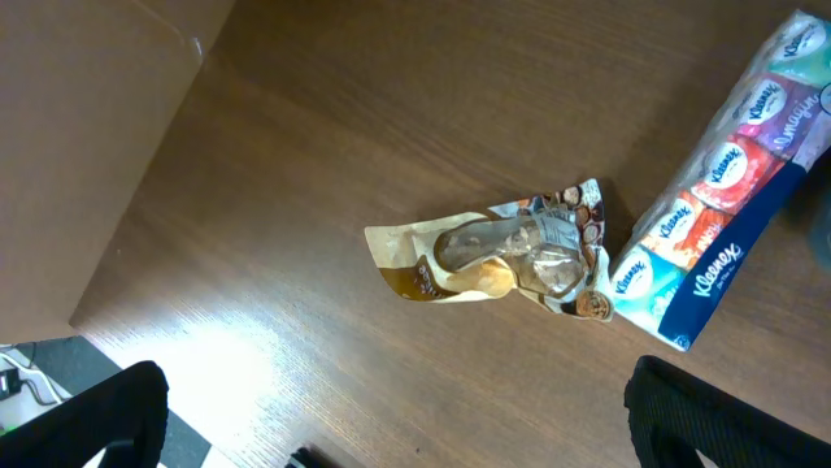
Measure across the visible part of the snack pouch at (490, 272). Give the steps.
True size ≈ 18.0 cm
Endpoints: (396, 293), (603, 249)
Apparent size = √((603 − 396)² + (293 − 249)²) = 212 px
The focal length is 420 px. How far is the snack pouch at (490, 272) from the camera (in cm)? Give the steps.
Depth = focal length × true size ÷ apparent size = 420 × 18.0 ÷ 212 = 35.7 cm
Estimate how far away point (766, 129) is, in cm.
31.0
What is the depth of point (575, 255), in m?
0.350
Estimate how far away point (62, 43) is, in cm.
40.7
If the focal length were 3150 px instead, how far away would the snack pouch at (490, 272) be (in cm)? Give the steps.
Depth = focal length × true size ÷ apparent size = 3150 × 18.0 ÷ 212 = 267.5 cm
